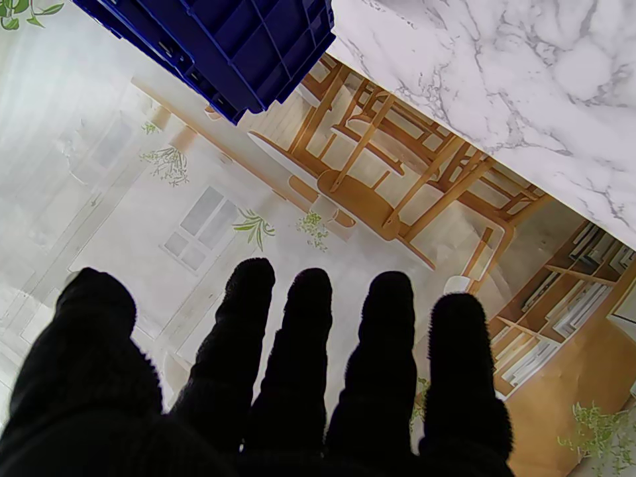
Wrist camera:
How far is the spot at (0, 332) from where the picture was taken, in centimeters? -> 63.0 centimeters.
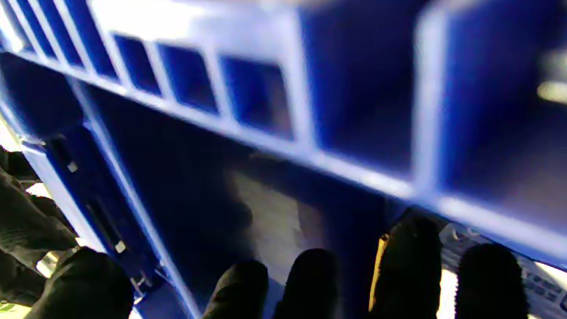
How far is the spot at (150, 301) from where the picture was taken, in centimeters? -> 16.5 centimeters.
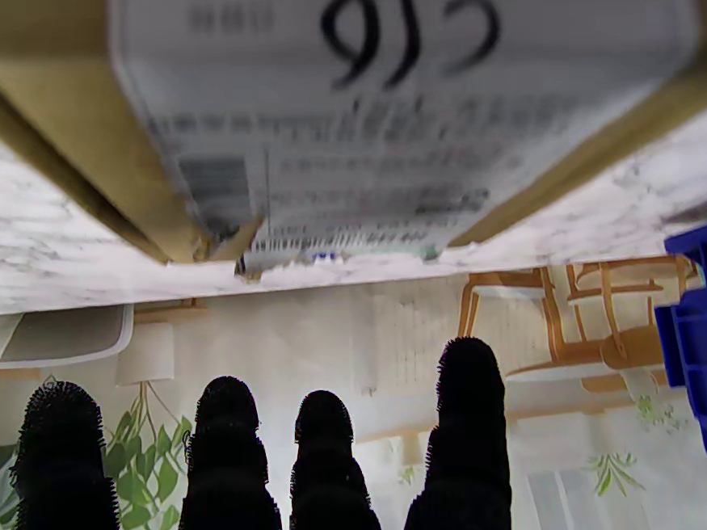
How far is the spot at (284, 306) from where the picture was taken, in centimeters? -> 52.2 centimeters.
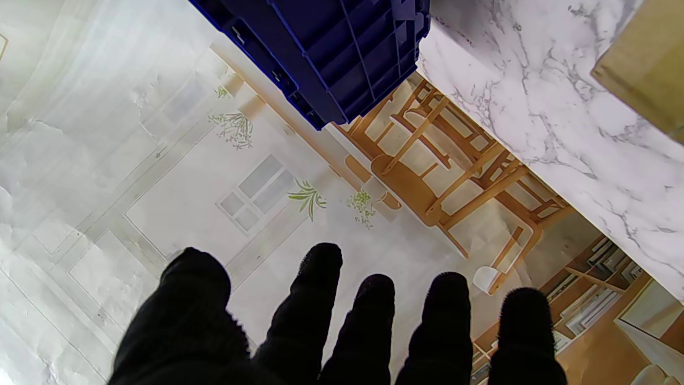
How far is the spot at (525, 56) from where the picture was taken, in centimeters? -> 25.7 centimeters.
